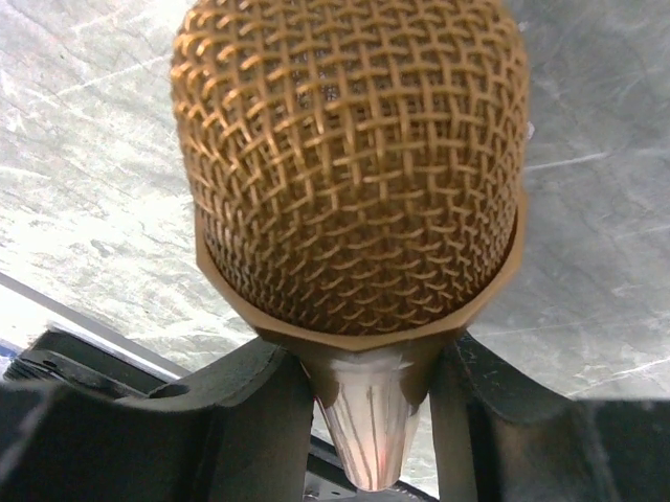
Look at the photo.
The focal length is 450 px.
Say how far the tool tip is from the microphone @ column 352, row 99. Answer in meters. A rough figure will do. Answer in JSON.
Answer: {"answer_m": 0.10}
